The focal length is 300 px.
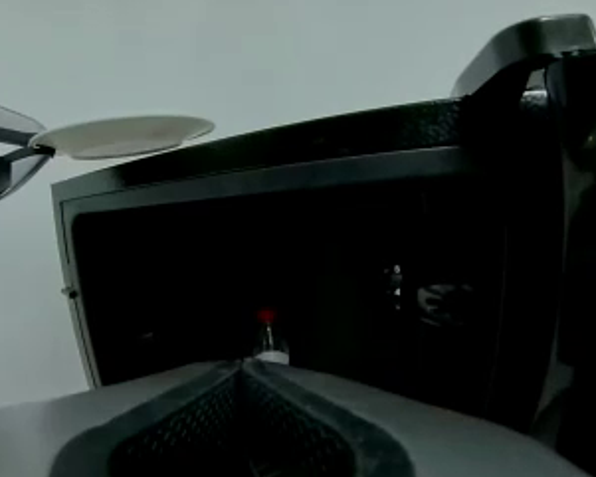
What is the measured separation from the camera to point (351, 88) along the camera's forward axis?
1.481 feet

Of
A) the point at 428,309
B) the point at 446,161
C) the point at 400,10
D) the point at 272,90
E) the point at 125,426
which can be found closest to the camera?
the point at 125,426

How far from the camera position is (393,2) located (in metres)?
0.392

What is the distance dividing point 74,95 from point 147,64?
0.298 metres

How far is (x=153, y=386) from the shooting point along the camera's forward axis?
0.079 metres

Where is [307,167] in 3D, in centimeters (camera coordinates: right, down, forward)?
(0.5, -3.3, 13.9)

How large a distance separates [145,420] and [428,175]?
131 millimetres

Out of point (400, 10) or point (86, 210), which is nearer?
point (86, 210)

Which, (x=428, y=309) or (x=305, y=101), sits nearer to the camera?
(x=428, y=309)

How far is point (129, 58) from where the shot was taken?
0.596 meters

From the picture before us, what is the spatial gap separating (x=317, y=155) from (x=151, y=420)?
12.0 cm

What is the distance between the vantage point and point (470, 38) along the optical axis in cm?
36.9

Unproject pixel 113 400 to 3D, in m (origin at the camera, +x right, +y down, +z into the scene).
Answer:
(-0.047, 0.045, 0.066)

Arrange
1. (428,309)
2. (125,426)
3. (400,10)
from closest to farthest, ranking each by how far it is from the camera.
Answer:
(125,426), (428,309), (400,10)

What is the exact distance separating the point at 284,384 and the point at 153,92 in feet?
2.332

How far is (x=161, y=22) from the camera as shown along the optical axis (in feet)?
1.786

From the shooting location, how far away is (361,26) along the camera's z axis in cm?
42.0

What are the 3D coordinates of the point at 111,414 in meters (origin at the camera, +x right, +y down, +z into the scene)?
(-0.043, 0.044, 0.059)

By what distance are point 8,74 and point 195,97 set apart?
1.694 feet

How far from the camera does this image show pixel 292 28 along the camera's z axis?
45.8cm

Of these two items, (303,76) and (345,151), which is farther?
(303,76)

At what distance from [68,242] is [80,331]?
9.3 cm

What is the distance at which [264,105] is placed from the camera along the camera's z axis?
0.509 meters
